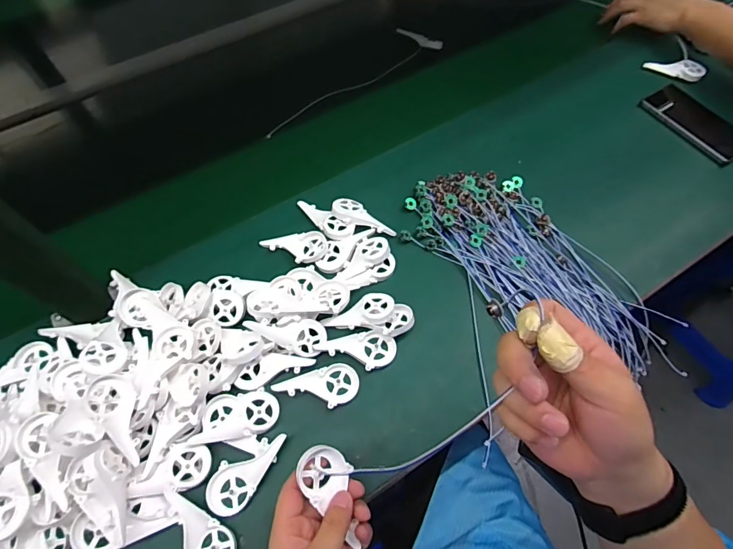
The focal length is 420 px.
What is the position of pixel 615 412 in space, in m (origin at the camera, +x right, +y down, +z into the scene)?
(0.145, 0.080, 0.243)

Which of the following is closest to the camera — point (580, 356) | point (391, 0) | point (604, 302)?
point (580, 356)

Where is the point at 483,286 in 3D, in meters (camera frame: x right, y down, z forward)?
(0.151, 0.015, 0.539)

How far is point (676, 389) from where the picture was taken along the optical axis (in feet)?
4.188

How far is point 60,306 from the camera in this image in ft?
1.569

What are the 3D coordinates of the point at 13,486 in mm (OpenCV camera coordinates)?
(-333, 200, 396)

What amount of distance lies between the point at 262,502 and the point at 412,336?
239 mm

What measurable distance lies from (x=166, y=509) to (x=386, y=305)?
30.9 centimetres

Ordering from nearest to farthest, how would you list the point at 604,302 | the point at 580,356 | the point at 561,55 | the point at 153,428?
1. the point at 580,356
2. the point at 153,428
3. the point at 604,302
4. the point at 561,55

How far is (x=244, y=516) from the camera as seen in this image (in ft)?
1.382

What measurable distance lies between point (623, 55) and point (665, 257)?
1.396ft

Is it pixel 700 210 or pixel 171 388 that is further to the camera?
pixel 700 210

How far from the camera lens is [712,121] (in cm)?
69.7

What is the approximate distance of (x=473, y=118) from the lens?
2.316 feet

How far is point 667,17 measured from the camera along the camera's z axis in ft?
2.433

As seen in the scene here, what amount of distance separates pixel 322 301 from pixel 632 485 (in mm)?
350

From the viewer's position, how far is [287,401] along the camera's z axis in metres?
0.465

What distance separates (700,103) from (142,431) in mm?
971

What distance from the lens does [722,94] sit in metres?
0.713

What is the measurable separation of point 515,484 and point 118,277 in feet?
2.049

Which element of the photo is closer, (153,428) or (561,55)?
(153,428)

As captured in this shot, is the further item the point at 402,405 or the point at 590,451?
the point at 402,405

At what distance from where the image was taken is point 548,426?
24.1cm
